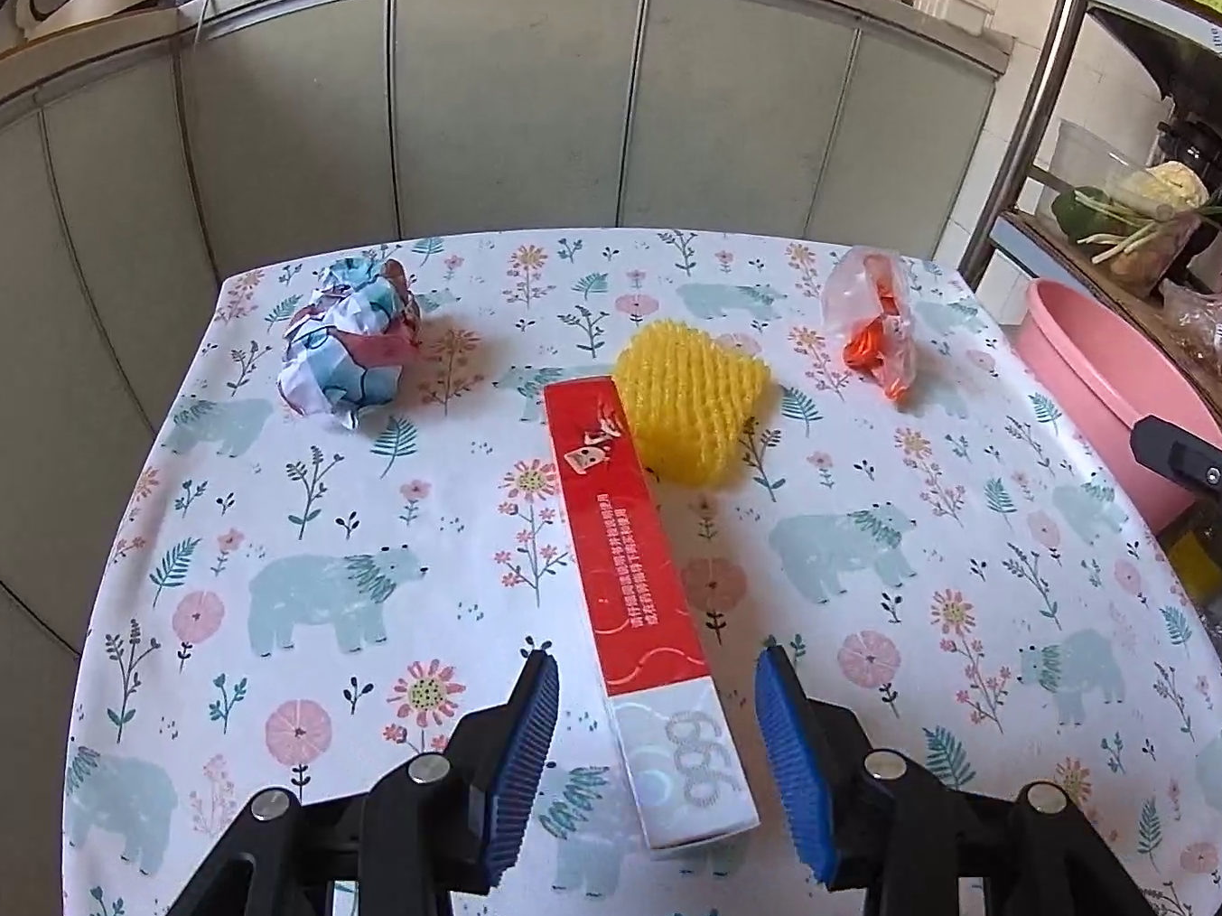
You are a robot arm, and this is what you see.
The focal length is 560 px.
Side to side, the width of the red packet is about one inch.
